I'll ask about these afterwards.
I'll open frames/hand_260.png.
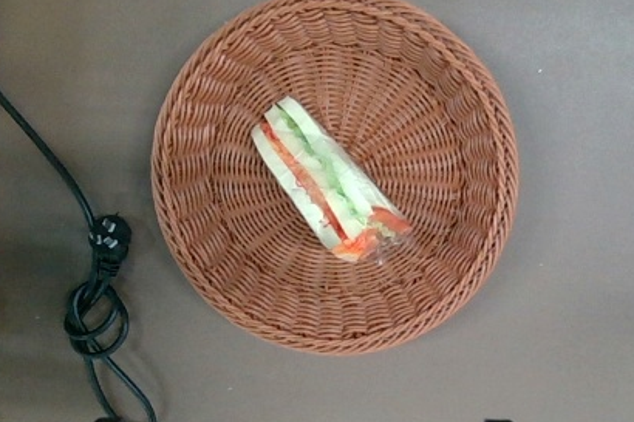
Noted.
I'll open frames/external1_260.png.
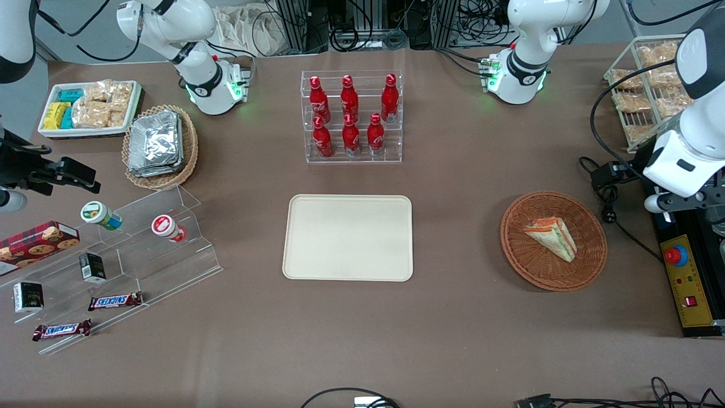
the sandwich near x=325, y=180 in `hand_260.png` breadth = 5.3 centimeters
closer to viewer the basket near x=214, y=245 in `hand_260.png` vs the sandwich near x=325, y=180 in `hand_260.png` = the sandwich
